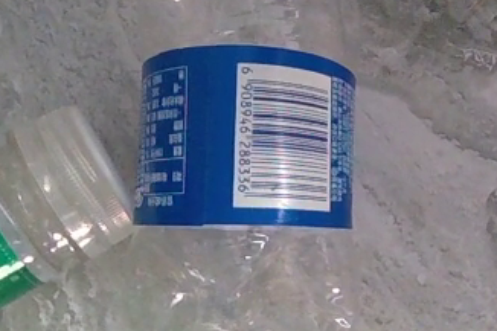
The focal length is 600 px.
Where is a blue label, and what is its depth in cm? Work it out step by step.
Position in the image: (247, 127)
Edges: (142, 134), (352, 138)
Size in the image = sqrt((352 - 142)^2 + (138 - 134)^2) = 210 px
Real size: about 5.2 cm
Depth = focal length * real size / size in the image = 600 * 5.2 / 210 = 14.9 cm
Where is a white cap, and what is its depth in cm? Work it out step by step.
Position in the image: (64, 154)
Edges: (43, 116), (114, 242)
Size in the image = sqrt((114 - 43)^2 + (242 - 116)^2) = 145 px
Real size: about 3.8 cm
Depth = focal length * real size / size in the image = 600 * 3.8 / 145 = 15.7 cm
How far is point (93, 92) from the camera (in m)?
0.19
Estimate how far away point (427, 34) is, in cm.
20.4
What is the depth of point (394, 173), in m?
0.20
